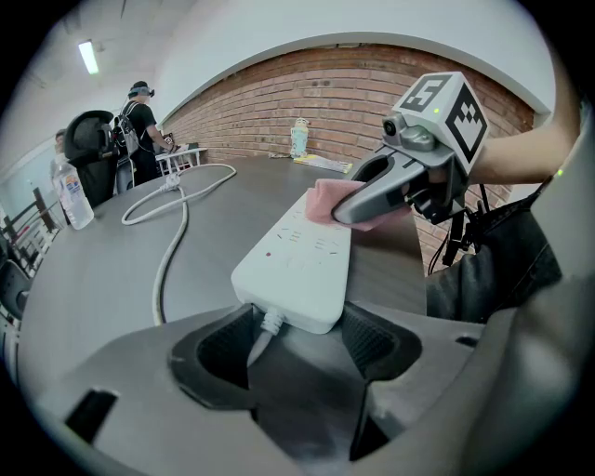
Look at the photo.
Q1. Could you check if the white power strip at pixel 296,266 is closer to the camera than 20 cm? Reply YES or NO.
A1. YES

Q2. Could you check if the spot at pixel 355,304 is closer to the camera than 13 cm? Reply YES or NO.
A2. YES

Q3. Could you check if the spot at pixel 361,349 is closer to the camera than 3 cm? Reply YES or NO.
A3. NO

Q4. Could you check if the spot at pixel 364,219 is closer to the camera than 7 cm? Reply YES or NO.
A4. NO

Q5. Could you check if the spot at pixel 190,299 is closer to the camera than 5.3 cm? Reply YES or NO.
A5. NO

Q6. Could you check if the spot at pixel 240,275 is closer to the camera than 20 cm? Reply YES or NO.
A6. YES

